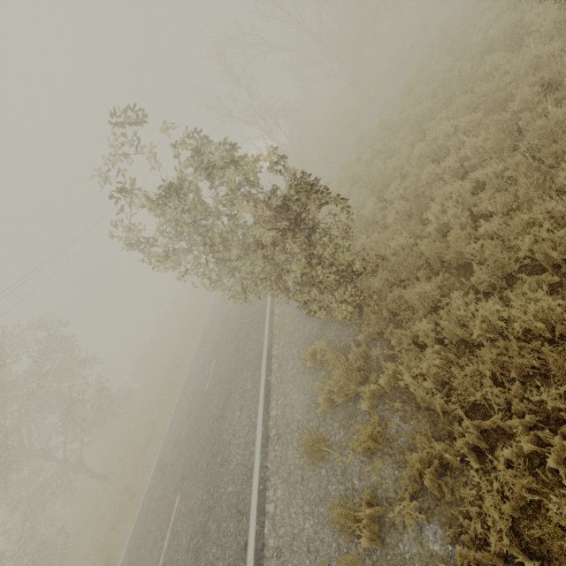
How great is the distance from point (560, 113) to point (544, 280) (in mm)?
2988

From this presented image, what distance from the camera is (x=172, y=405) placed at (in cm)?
1415

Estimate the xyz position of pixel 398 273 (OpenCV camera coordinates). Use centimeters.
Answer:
(243, -20, 596)

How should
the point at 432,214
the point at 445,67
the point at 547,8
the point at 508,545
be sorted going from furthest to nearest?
the point at 445,67 → the point at 547,8 → the point at 432,214 → the point at 508,545

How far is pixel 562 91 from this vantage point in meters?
5.65

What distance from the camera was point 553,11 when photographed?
6.61m

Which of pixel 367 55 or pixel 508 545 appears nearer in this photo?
pixel 508 545

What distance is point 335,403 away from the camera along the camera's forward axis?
18.5 ft

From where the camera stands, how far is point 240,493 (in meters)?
6.16

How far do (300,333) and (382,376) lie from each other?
3.72m

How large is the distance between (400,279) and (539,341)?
10.1 ft

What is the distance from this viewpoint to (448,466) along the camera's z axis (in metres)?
3.65

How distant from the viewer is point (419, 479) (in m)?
3.59

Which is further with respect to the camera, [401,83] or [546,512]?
[401,83]

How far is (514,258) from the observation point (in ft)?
13.7

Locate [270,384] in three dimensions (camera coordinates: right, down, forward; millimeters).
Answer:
(-360, 2840, 7938)

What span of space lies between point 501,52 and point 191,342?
1923 cm

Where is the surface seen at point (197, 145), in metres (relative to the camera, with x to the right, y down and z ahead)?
(-1.91, -3.08, 6.33)

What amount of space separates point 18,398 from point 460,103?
22.1m

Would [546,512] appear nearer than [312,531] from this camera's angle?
Yes

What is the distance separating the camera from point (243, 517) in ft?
18.6

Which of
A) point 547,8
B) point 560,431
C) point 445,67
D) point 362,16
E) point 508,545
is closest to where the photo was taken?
point 508,545
